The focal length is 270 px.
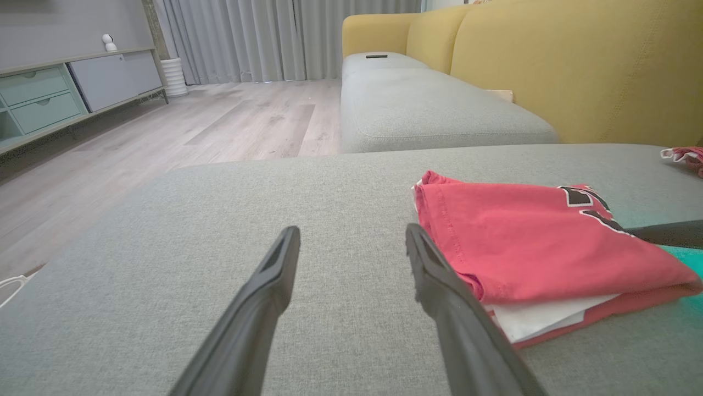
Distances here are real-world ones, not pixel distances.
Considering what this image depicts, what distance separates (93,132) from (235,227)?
2472mm

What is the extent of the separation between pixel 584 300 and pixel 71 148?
248.8 cm

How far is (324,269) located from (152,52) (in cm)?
313.8

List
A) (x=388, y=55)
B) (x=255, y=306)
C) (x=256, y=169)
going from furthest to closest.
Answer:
(x=388, y=55) > (x=256, y=169) > (x=255, y=306)

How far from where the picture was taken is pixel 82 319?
21.3 cm

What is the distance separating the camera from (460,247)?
22.7 cm

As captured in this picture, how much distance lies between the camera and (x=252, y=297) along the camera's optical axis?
2.86 inches

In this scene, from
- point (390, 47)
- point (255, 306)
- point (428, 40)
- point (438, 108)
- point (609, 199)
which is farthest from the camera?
point (390, 47)

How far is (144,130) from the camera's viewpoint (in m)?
1.874

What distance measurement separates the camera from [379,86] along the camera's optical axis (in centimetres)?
101.6

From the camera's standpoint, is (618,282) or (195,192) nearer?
(618,282)

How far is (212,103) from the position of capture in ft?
8.326

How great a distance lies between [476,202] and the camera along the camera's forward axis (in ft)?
0.809

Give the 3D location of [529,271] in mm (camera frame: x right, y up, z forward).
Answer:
(132, -46, 195)

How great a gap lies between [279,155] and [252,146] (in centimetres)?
23.7

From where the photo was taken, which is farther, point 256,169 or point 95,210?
point 95,210

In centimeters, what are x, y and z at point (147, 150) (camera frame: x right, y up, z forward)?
(-119.6, 34.5, 154.3)

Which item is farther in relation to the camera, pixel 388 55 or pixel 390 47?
pixel 390 47

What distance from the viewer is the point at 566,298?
18.0cm

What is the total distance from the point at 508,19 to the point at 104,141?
2.359m

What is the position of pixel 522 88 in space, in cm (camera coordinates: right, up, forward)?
(58.1, 40.9, 88.7)

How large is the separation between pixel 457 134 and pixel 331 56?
3.298 meters

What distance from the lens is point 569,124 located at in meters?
0.698
